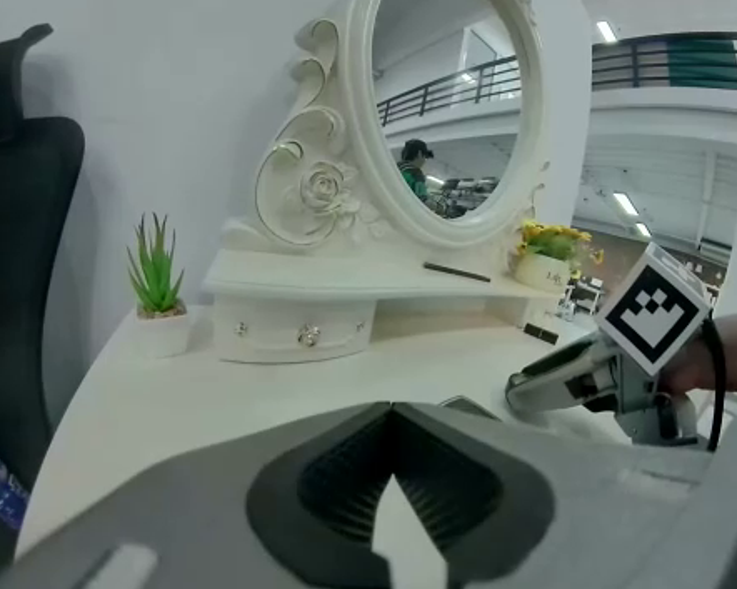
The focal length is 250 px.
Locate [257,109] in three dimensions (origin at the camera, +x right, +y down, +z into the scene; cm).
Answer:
(-17.1, -27.5, 30.9)

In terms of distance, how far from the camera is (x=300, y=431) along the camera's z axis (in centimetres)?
8.3

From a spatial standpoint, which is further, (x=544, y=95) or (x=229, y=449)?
(x=544, y=95)

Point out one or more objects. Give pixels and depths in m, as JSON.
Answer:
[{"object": "small green plant", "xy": [154, 276], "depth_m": 0.199}]

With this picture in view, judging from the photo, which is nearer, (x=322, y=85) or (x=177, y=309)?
(x=177, y=309)

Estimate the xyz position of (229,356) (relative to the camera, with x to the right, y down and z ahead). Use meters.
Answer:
(-0.140, 0.063, 0.236)

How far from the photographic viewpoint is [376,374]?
27.4 centimetres

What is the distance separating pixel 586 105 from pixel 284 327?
1.176m

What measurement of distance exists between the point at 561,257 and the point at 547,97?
0.411 metres

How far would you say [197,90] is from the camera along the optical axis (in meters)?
0.265

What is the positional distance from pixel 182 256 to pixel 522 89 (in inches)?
32.34

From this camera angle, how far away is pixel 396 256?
42.1cm

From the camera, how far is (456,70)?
11.068ft

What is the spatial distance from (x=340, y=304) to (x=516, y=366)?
0.911 feet

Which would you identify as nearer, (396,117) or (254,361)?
(254,361)

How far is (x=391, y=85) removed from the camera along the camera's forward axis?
4.562m

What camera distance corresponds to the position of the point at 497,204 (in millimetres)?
503

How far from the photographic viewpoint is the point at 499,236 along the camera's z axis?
519mm
